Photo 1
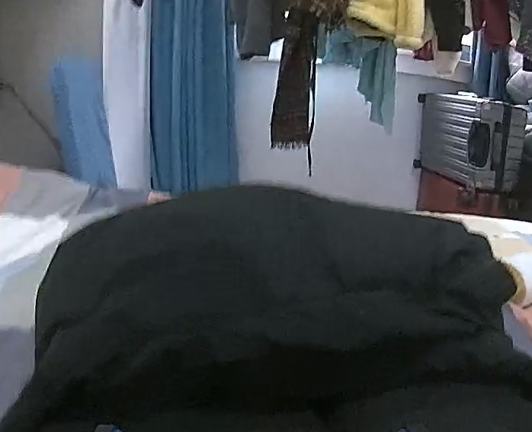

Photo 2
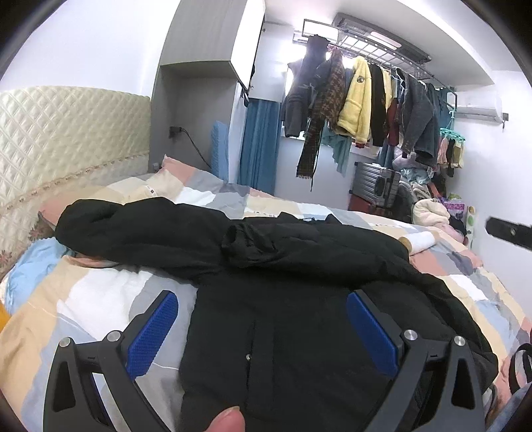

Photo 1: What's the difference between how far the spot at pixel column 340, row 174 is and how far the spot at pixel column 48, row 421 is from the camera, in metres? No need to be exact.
2.1 m.
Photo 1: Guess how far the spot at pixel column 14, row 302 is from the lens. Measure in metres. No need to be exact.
0.6 m.
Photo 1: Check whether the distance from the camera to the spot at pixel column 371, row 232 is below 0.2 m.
No.
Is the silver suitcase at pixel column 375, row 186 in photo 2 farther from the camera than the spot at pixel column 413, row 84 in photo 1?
No.
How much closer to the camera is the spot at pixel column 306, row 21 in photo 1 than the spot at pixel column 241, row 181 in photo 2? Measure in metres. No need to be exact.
0.8 m.
